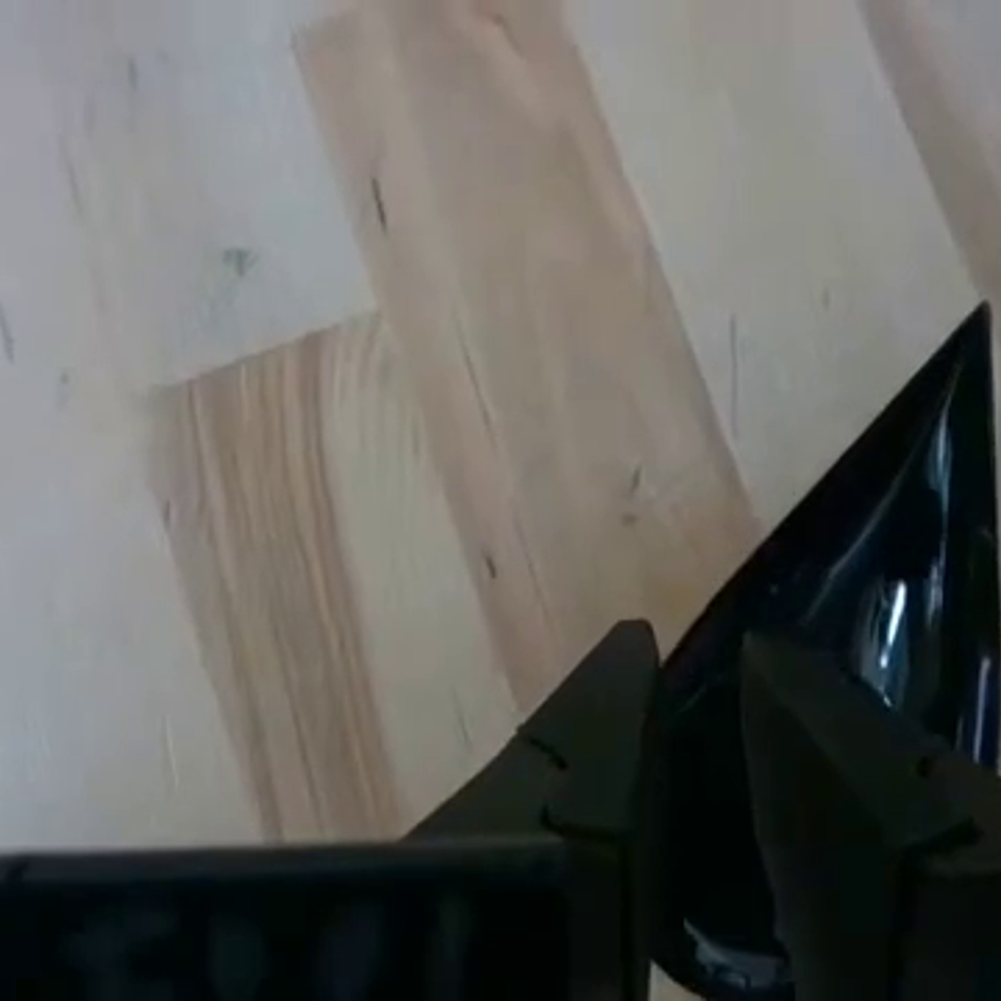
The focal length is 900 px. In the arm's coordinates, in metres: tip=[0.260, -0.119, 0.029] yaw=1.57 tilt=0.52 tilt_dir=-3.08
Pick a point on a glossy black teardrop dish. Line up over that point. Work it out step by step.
Glossy black teardrop dish: pixel (868, 582)
Spot straight below the gripper: (704, 664)
Gap right in the image: about 0.021 m
Gap up in the image: about 0.011 m
Image right, in the arm's axes = (cos(yaw), sin(yaw)) = (cos(1.57), sin(1.57)) = (0.001, 1.000)
Image up, in the arm's axes = (-sin(yaw), cos(yaw)) = (-1.000, 0.001)
Move = gap right * image right + gap up * image up = 0.021 * (0.001, 1.000) + 0.011 * (-1.000, 0.001) = (-0.011, 0.021) m
New position = tip + move = (0.260, -0.119) + (-0.011, 0.021) = (0.249, -0.098) m
Length of the move = sqrt((-0.011)^2 + 0.021^2) = 0.024 m
Lined up to begin with (within 0.02 m)? 0.024 >= 0.02, so no
